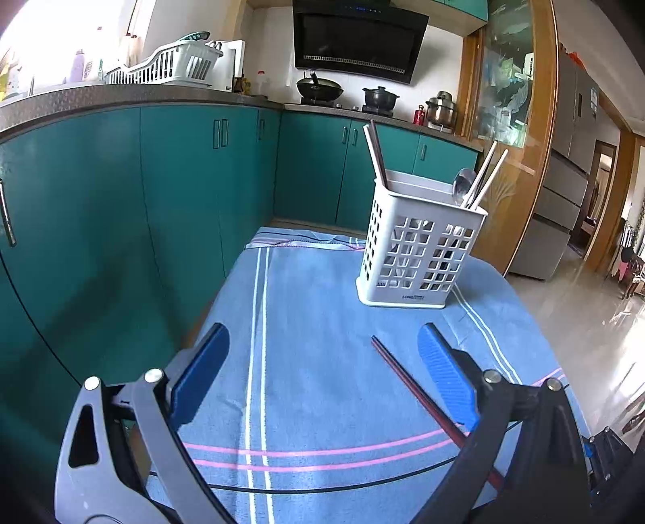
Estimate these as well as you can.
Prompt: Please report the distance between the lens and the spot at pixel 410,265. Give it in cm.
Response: Maybe 29.3 cm.

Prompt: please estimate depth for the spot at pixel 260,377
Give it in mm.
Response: 213 mm, roughly.

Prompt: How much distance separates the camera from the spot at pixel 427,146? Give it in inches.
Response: 50.2 in from the camera.

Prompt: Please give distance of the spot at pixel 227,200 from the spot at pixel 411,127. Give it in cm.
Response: I get 107.1 cm.

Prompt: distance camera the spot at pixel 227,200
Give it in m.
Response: Roughly 0.888 m from the viewpoint.

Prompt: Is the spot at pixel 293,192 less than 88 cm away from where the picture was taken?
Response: No

